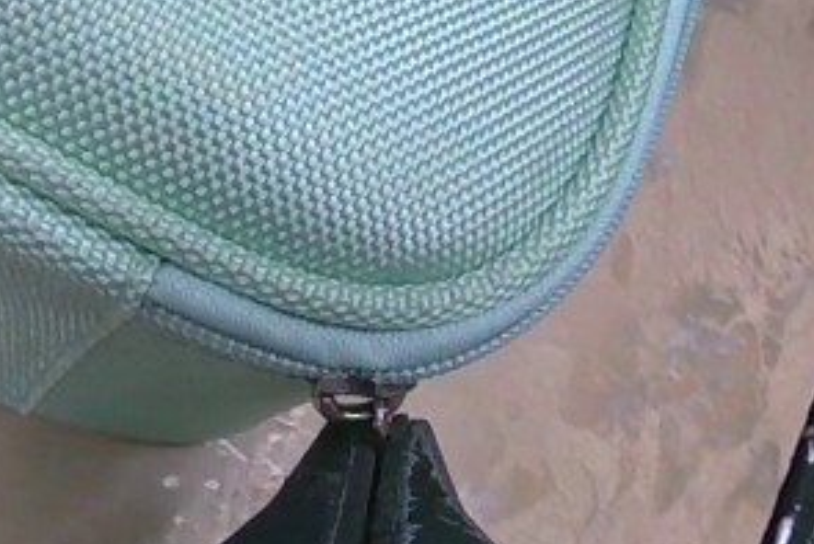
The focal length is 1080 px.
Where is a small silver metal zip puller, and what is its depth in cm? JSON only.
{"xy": [340, 396], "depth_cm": 13.1}
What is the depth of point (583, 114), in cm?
14.1
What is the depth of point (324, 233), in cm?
11.6
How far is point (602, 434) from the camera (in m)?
0.25
